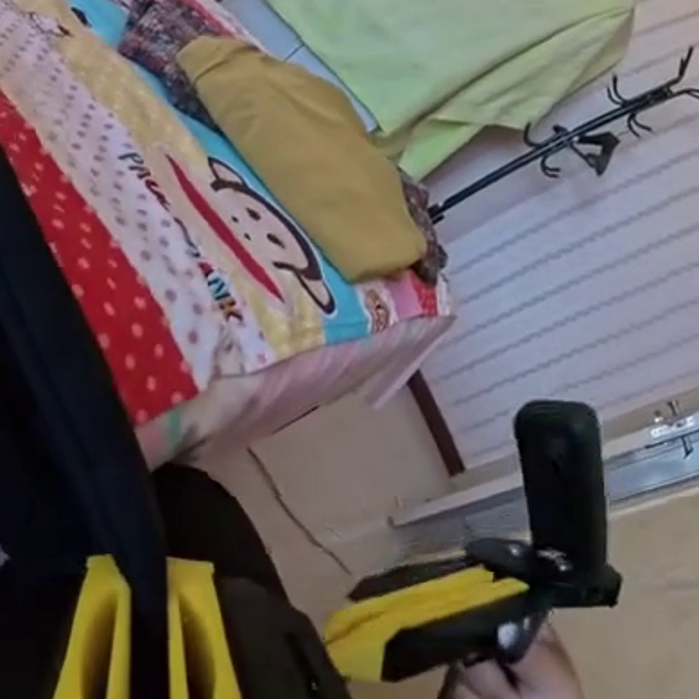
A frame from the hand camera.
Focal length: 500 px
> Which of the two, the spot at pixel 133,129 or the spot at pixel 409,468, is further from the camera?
The spot at pixel 409,468 is deeper.
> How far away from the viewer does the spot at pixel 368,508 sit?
1.92 meters, roughly.
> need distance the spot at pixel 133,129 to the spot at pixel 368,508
Approximately 1.66 meters.
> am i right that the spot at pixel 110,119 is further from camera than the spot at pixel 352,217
No.
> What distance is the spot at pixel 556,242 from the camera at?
About 2.31 meters.
